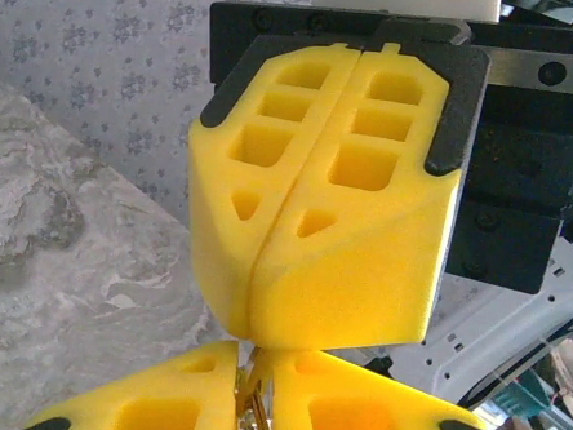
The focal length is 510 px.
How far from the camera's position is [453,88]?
0.296 feet

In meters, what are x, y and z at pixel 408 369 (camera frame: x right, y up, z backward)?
(0.102, -0.130, -0.449)

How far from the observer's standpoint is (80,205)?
615mm

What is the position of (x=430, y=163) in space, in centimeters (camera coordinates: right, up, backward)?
(2.1, 0.8, -7.6)

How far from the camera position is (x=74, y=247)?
552mm

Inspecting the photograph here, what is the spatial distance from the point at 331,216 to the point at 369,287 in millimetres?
12

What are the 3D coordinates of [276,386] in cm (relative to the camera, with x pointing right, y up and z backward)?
(-0.2, -2.5, -7.5)

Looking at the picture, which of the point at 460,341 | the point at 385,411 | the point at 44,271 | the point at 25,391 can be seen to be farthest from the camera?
the point at 44,271

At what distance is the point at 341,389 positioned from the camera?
0.075 meters

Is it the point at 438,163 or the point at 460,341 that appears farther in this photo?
the point at 460,341

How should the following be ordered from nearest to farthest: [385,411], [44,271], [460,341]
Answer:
[385,411], [460,341], [44,271]

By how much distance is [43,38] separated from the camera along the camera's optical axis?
0.680 metres

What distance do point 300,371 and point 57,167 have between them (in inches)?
25.41

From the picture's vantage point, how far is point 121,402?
0.070 m

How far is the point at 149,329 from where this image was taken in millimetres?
542

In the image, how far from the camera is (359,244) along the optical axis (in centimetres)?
7.0

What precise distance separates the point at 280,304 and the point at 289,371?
1.5 centimetres

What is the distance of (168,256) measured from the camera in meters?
0.673

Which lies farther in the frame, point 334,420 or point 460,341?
point 460,341

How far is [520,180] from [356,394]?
0.072 m

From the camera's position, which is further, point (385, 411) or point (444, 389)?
point (444, 389)

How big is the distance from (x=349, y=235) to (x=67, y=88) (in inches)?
29.03
